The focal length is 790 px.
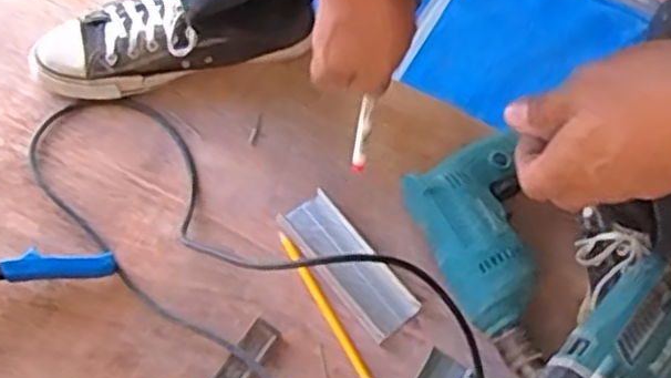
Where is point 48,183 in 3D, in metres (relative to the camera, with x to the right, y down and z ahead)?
(-0.268, -0.005, 0.724)

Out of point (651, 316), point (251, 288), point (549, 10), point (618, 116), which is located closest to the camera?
point (618, 116)

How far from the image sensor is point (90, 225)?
2.346 ft

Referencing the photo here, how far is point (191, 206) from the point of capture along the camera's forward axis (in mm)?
734

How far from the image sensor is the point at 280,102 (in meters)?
0.80

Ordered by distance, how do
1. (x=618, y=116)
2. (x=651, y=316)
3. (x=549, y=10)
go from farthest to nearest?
(x=549, y=10), (x=651, y=316), (x=618, y=116)

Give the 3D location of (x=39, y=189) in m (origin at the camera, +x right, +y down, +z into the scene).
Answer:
(-0.275, 0.000, 0.722)

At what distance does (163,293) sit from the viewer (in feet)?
2.27

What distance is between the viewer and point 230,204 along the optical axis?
29.46 inches

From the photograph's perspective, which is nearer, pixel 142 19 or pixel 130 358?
pixel 130 358

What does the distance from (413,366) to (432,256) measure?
0.341 ft

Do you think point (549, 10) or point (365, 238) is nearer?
point (365, 238)

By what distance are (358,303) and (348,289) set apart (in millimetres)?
16

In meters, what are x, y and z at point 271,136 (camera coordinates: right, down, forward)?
(-0.064, -0.052, 0.784)

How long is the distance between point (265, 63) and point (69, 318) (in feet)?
1.05

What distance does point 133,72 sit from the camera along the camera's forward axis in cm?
76.2

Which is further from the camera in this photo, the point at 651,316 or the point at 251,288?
the point at 251,288

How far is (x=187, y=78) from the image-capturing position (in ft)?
2.60

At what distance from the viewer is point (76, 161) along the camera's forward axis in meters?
0.74

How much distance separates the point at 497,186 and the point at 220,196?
26.2 cm

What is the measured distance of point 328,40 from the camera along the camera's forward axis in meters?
0.51

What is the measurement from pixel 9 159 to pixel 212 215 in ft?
0.65

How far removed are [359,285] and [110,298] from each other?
224 millimetres
